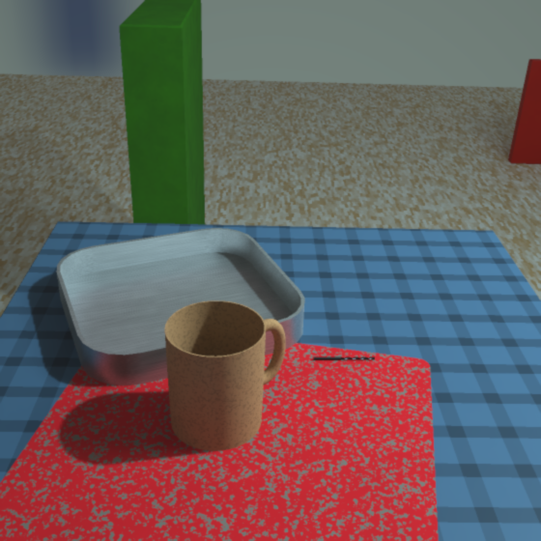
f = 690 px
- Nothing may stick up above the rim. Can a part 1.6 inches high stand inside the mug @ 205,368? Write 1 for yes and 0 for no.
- 1
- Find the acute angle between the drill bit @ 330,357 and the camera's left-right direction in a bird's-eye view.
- About 3°
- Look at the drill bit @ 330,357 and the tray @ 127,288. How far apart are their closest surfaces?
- About 1.1 inches
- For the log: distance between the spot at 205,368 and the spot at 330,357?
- About 7.2 inches
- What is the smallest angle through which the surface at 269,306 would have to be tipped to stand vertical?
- About 90°
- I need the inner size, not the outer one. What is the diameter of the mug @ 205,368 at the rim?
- About 3.0 inches
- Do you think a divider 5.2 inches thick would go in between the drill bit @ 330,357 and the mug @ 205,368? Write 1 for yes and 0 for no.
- 0
